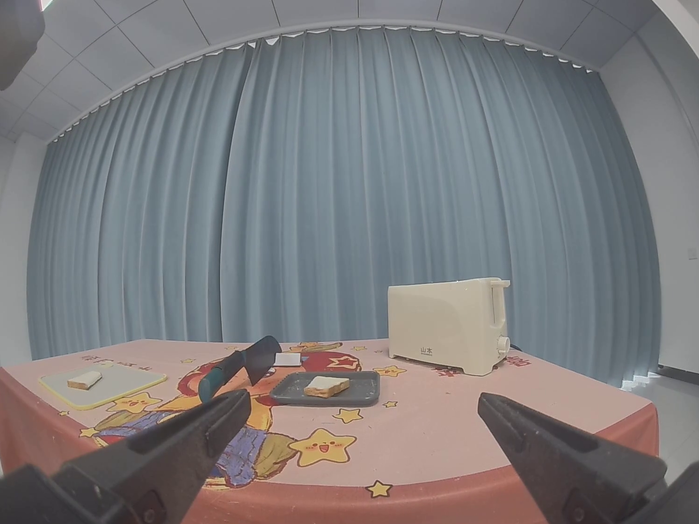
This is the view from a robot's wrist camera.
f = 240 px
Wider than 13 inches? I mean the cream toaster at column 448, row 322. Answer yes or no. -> No.
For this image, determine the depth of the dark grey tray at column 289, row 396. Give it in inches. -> 12.0 inches.
